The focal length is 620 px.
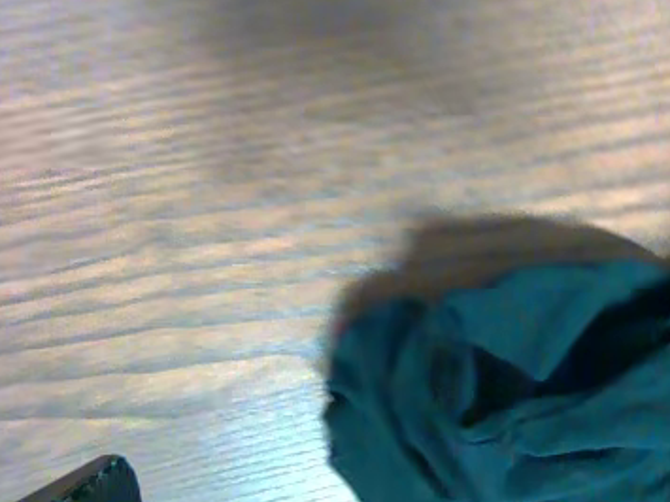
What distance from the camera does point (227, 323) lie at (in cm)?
25.8

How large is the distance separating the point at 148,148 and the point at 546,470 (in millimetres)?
206

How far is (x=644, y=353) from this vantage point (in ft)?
0.766

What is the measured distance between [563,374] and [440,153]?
0.340ft

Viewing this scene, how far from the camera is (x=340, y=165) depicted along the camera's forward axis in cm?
25.6

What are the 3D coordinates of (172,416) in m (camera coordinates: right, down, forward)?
(-0.065, 0.067, 0.259)

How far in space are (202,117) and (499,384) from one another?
161 mm

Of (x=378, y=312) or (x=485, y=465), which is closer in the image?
(x=485, y=465)

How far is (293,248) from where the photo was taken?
0.257 m

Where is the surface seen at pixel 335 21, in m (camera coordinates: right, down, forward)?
(0.001, -0.095, 0.258)

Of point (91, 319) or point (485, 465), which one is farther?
point (91, 319)

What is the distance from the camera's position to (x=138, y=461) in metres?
0.259

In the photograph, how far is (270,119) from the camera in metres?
0.259

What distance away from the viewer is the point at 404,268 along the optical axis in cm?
25.3

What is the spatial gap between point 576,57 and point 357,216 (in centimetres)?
11.5

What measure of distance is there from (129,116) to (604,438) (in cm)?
23.0

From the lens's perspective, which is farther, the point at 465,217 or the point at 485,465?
the point at 465,217

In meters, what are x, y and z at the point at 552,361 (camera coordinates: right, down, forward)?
(0.086, 0.044, 0.232)

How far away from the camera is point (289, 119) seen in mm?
258

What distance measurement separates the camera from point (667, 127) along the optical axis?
247 millimetres

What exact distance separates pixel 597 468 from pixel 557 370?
43 mm
